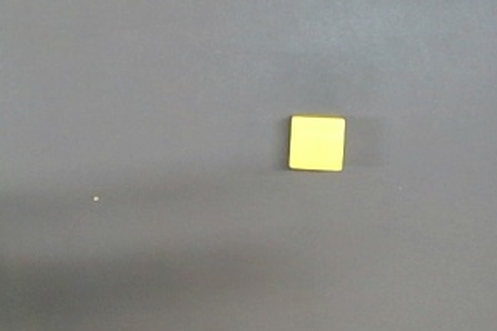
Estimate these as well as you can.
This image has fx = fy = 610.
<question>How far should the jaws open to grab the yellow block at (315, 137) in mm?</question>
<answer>Close to 50 mm.</answer>
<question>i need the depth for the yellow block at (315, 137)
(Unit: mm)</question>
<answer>Looks like 565 mm.</answer>
